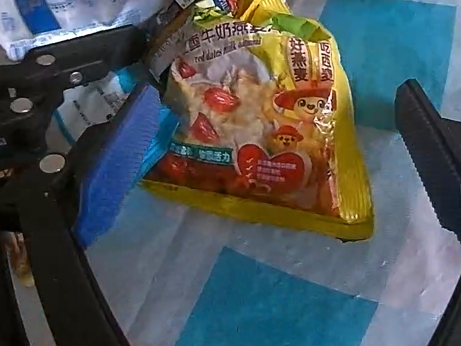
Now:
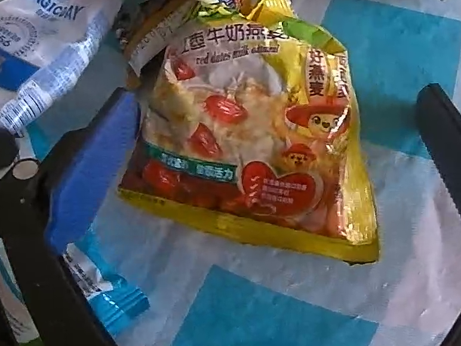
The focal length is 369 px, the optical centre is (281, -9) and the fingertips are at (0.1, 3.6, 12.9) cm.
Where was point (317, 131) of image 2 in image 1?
[302, 113]
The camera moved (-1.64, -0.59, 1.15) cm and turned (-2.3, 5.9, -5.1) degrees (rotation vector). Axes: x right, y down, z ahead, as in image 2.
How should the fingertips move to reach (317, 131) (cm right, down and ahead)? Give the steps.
Match in image 1: (302, 113)
Lens distortion: small
With the camera's turn undone = (302, 113) rotated by (2.3, -5.9, 5.1) degrees = (254, 97)
Parallax in x = 254 - 317 = -63 px
Pixels from centre = 254 - 281 = -27 px
Depth = (focal length × move right - pixels from centre × move ahead) / parallax = (369 × (-1.64) - (-27) × 1.15) / (-63) = (-605.16 - (-31.05)) / (-63) = -574.11 / (-63) = 9.1 cm
Right of the camera ≈ 0.9 cm
Down from the camera ≈ 3.7 cm
From the fingertips = (right, down, depth) - fingertips = (0.9, 3.7, 9.1) - (0.1, 3.6, 12.9) = (0.8, 0.1, -3.8) cm
Between the fingers? maybe
